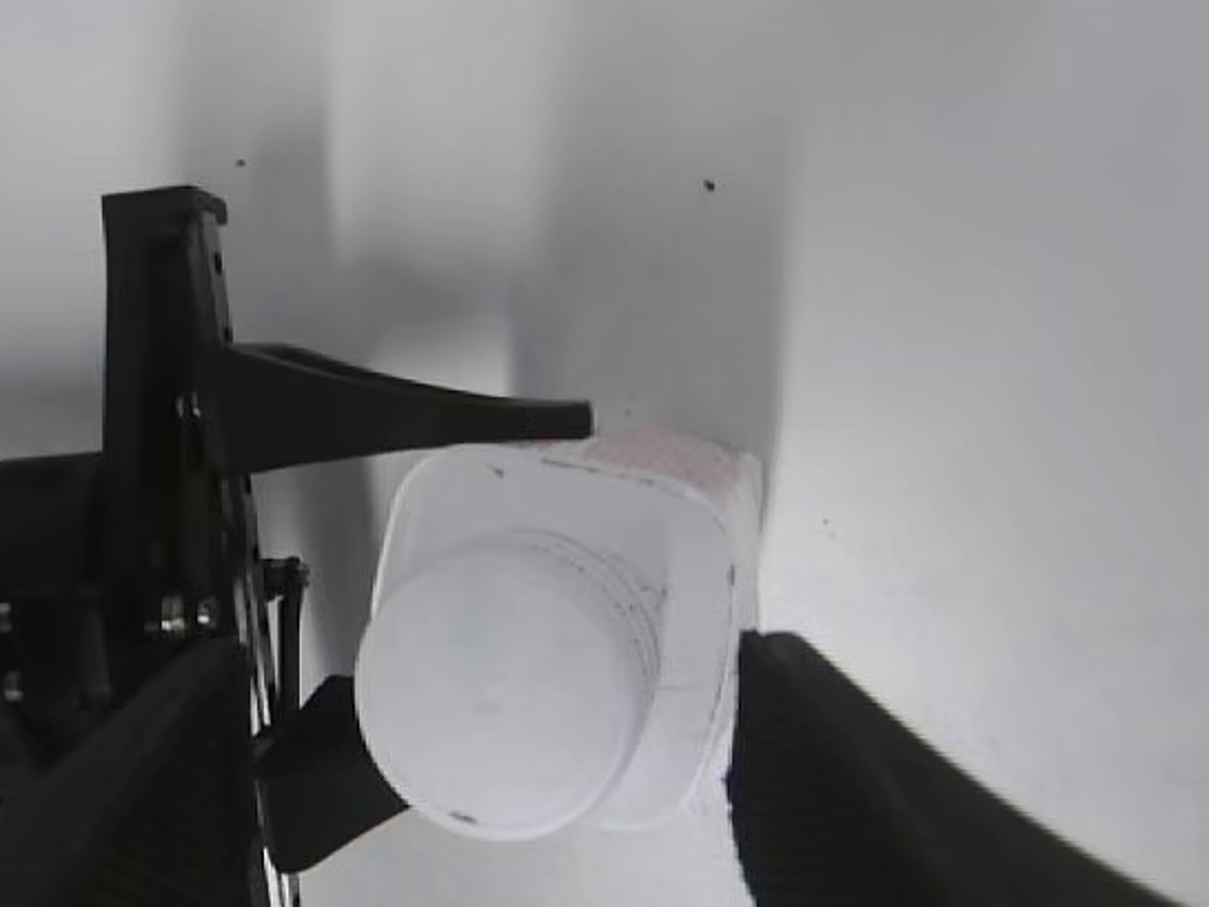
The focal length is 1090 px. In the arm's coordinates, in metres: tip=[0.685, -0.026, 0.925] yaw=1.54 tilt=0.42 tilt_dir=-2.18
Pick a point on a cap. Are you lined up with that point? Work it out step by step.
Cap: pixel (504, 695)
Going straight down, the gripper lands at: (546, 660)
Error right in the image ≈ -0.006 m
Error up in the image ≈ -0.005 m
Image right, in the arm's axes = (cos(yaw), sin(yaw)) = (cos(1.54), sin(1.54)) = (0.031, 1.000)
Image up, in the arm's axes = (-sin(yaw), cos(yaw)) = (-1.000, 0.031)
Move = error right · image right + error up · image up = -0.006 · (0.031, 1.000) + (-0.005) · (-1.000, 0.031) = (0.005, -0.006) m
New position = tip + move = (0.685, -0.026) + (0.005, -0.006) = (0.690, -0.032) m
Length of the move = √(0.005² + (-0.006)²) = 0.008 m
Lined up (within 0.02 m)? 0.008 < 0.02, so yes
